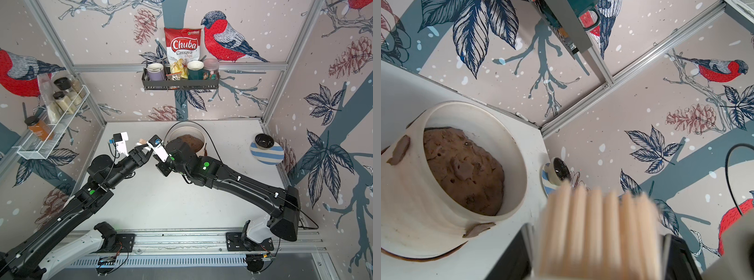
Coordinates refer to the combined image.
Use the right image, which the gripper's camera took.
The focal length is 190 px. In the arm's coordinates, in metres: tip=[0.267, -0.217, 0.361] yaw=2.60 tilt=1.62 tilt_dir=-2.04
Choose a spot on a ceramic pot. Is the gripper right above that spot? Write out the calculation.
Ceramic pot: at (409, 200)
Spot straight below the gripper: (580, 232)
Error right in the image ≈ -0.055 m
Error up in the image ≈ 0.114 m
Image right, in the arm's axes = (cos(yaw), sin(yaw)) = (cos(2.60), sin(2.60)) = (-0.857, 0.516)
Image up, in the arm's axes = (-sin(yaw), cos(yaw)) = (-0.516, -0.857)
Move = error right * image right + error up * image up = -0.055 * (-0.857, 0.516) + 0.114 * (-0.516, -0.857) = (-0.012, -0.126) m
Goal = tip + move = (0.267, -0.217) + (-0.012, -0.126) = (0.255, -0.343) m
Length of the move = sqrt((-0.012)^2 + (-0.126)^2) = 0.127 m
Lined up (within 0.02 m)? 0.127 >= 0.02, so no
